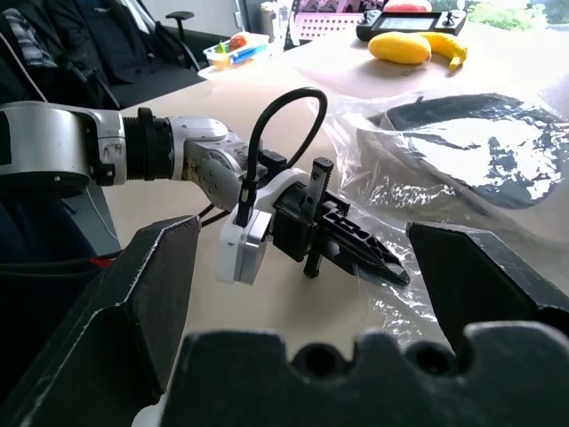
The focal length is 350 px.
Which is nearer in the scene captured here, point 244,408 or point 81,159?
point 244,408

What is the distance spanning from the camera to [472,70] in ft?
1.69

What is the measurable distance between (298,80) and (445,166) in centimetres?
35.9

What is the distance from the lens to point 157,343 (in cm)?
6.7

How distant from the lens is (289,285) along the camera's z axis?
0.952 feet

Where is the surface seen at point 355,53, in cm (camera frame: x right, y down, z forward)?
(14.3, -30.2, 66.4)

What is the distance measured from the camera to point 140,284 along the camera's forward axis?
0.204ft

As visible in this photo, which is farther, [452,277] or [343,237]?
[343,237]

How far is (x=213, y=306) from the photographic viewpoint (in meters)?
0.29

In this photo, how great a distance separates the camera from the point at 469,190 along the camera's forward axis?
0.30m

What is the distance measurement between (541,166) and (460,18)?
0.44 metres

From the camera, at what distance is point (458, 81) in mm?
491

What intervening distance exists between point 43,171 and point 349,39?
0.66 metres

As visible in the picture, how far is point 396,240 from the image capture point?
0.976 ft

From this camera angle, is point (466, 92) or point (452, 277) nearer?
point (452, 277)

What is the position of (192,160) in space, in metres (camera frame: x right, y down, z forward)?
(-0.074, -0.044, 0.297)

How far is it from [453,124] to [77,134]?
14.33 inches

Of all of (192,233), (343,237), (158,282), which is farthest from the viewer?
(343,237)

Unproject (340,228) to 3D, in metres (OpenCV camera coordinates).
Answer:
(0.043, 0.011, 0.247)

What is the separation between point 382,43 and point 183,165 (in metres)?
0.45

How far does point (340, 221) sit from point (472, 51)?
19.89 inches

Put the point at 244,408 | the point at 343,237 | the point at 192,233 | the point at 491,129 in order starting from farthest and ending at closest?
the point at 491,129, the point at 343,237, the point at 192,233, the point at 244,408

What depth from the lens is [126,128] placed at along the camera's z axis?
278 mm
